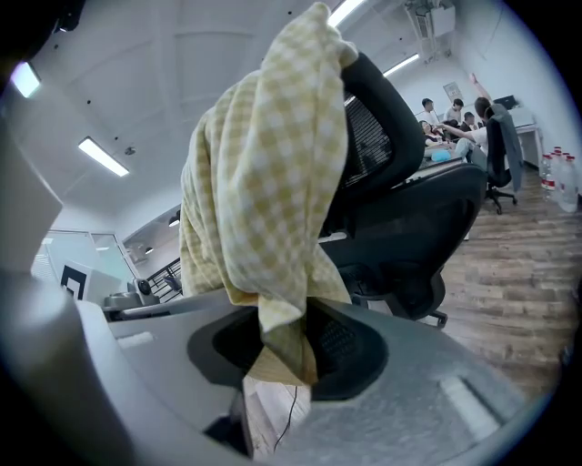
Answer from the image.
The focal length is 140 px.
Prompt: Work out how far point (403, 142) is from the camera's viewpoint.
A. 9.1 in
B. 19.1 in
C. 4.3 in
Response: C

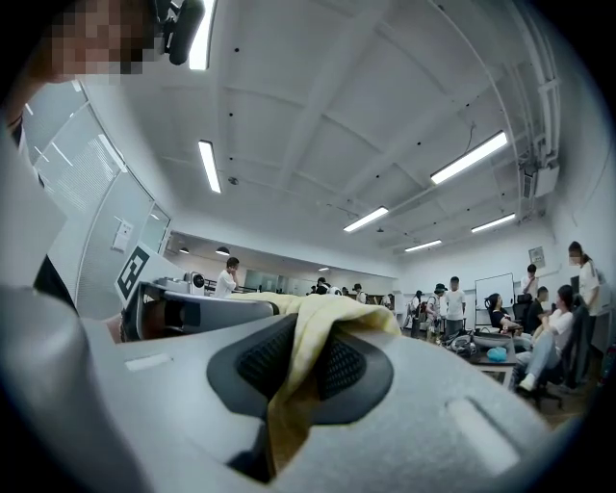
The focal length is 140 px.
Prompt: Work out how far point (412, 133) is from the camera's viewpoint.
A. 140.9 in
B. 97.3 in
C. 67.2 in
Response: C

